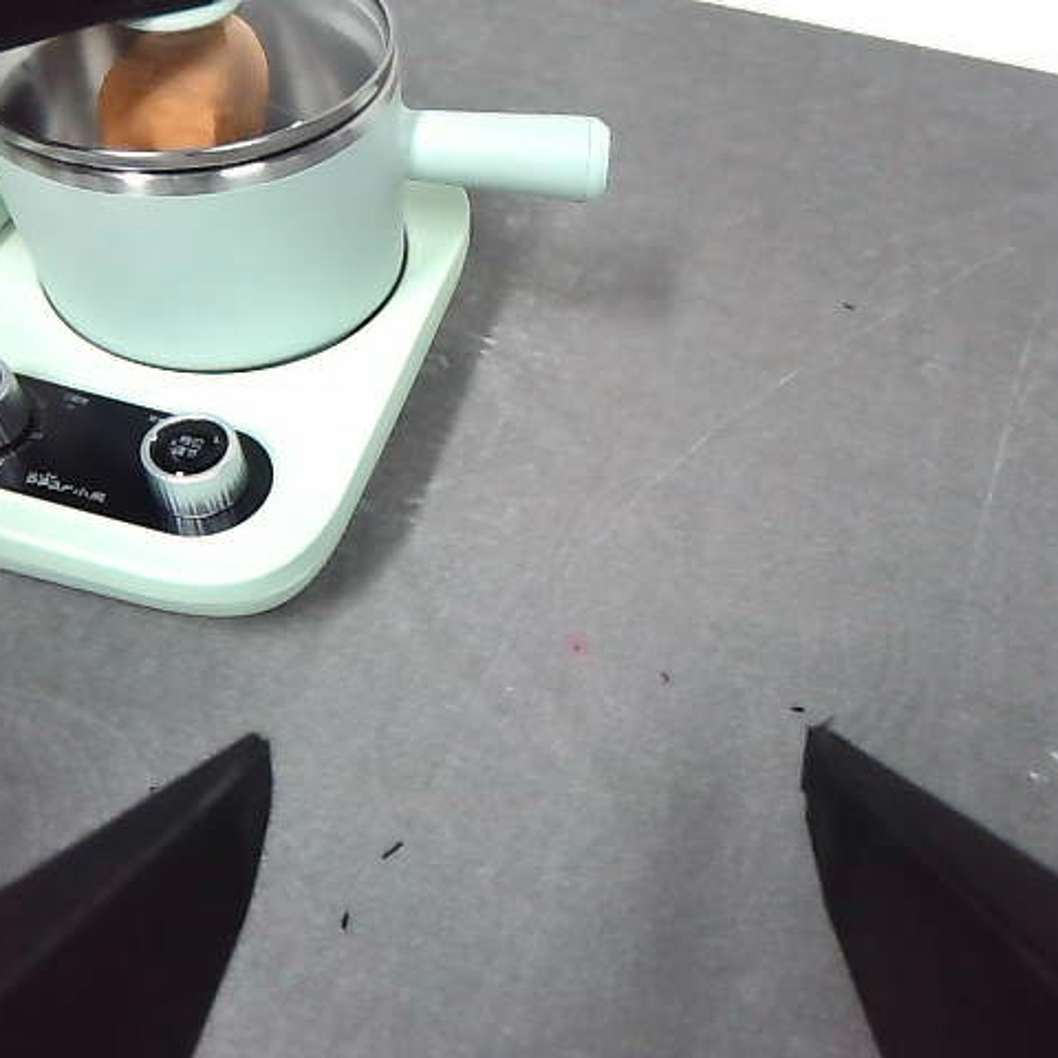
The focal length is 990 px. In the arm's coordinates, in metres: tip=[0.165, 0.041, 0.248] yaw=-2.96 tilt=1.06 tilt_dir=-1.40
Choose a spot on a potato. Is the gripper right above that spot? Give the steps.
Potato: pixel (181, 84)
Going straight down, the gripper lands: below the picture
Error right in the picture: about -0.126 m
Error up in the picture: about 0.297 m
Picture right, in the arm's axes = (cos(yaw), sin(yaw)) = (cos(-2.96), sin(-2.96)) = (-0.984, -0.181)
Picture up, in the arm's axes = (-sin(yaw), cos(yaw)) = (0.181, -0.984)
Move = error right * picture right + error up * picture up = -0.126 * (-0.984, -0.181) + 0.297 * (0.181, -0.984) = (0.178, -0.269) m
Goal = tip + move = (0.165, 0.041) + (0.178, -0.269) = (0.343, -0.228) m
Length of the move = sqrt(0.178^2 + (-0.269)^2) = 0.323 m
Lined up (within 0.02 m)? 0.323 >= 0.02, so no
